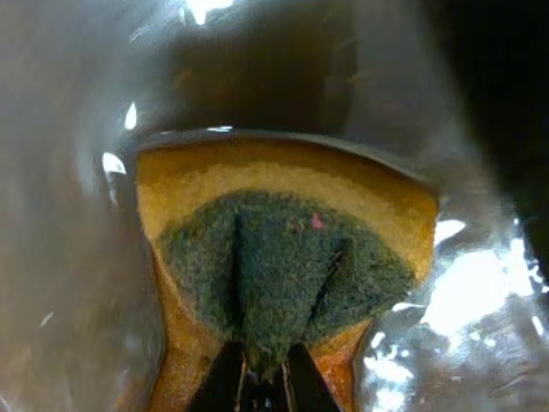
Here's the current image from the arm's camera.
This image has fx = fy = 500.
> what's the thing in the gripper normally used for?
scrubbing and washing dishes
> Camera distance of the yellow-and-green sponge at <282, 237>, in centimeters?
9.3cm
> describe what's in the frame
A dark gripper is pinching a bent two-tone sponge against a shiny, reflective metallic-looking surface.
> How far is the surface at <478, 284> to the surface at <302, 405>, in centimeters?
6.2cm
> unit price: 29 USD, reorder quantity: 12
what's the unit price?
The unit price is 29 USD.
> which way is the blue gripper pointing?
the gripper is black, not blue
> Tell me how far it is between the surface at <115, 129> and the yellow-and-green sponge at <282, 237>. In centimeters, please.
4.1cm
